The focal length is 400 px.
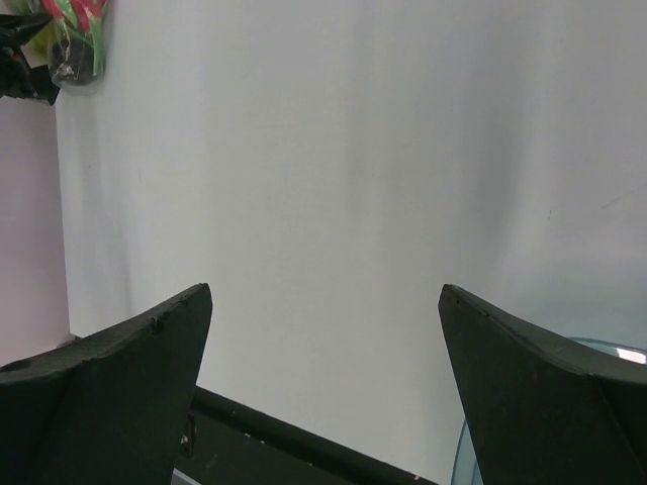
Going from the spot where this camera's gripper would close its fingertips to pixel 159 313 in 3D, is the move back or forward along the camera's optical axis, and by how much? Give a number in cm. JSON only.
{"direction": "back", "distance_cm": 4.0}

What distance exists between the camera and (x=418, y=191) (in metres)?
0.392

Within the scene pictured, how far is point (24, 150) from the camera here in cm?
71.4

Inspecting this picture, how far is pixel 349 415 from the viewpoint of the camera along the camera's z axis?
1.522 feet

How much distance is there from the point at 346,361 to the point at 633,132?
1.131 ft

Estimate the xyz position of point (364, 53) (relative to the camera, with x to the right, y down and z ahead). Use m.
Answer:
(0.037, -0.197, 0.404)

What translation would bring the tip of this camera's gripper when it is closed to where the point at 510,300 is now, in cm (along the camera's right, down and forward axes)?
(16.7, 3.4, 21.0)

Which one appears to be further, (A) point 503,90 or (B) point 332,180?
(B) point 332,180

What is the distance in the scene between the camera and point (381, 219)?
41.5 cm

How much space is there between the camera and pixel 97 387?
0.076 meters

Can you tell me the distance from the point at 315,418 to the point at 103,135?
557mm

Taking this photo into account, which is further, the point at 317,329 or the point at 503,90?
the point at 317,329

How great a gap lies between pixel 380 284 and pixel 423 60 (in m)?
0.227

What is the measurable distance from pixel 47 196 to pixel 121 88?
11.94 inches

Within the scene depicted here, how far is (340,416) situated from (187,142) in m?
0.414

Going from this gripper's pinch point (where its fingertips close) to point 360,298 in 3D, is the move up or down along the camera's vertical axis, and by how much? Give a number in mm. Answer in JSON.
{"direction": "down", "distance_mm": 42}

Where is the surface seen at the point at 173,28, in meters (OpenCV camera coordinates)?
(-0.213, -0.299, 0.539)

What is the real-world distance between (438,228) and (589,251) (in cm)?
12.7

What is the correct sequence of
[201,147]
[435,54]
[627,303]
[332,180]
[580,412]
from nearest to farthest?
[580,412]
[627,303]
[435,54]
[332,180]
[201,147]

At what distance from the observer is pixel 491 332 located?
102 millimetres

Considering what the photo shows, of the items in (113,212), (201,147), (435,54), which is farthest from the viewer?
(113,212)

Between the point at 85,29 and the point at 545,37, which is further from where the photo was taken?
the point at 85,29

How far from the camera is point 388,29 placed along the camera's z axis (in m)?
0.388

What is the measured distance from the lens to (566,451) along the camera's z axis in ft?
0.234

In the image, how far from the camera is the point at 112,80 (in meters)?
0.619

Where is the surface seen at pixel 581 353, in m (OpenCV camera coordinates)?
(0.054, 0.023, 0.083)

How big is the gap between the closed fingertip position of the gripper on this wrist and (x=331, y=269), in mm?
304
